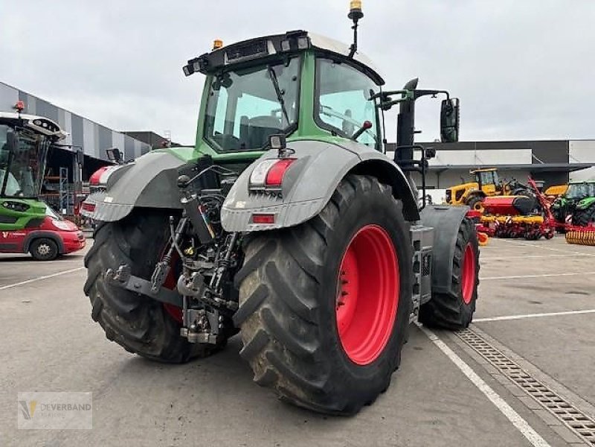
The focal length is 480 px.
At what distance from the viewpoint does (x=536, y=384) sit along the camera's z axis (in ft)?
11.9

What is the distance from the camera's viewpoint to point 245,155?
3.62 meters

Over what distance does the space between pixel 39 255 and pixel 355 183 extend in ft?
36.5

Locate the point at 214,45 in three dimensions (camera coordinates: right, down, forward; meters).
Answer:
(-0.71, -1.52, 4.08)

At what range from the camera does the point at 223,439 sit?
2709 millimetres

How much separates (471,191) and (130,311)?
22655mm

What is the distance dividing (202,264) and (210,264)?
53mm

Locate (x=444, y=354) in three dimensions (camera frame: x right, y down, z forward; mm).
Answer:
(1326, 1185, 4309)

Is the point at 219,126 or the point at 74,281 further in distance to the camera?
the point at 74,281

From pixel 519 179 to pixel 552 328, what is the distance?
122 ft

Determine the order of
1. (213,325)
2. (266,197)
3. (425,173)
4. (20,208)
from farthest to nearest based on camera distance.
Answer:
(20,208), (425,173), (213,325), (266,197)

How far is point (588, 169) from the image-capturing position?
38.9 meters

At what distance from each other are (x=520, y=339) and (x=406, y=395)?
7.08ft

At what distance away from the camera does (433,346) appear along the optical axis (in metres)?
4.59

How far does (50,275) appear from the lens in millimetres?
9320

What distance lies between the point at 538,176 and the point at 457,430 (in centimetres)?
4305

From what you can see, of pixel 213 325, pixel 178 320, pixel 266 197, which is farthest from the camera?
pixel 178 320

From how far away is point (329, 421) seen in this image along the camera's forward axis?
2896 mm

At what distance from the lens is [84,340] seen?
4.76 meters

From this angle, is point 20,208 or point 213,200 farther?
point 20,208

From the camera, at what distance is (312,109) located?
11.4 feet

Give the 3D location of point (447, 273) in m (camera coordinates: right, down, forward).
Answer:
(1.49, 0.49, 4.74)
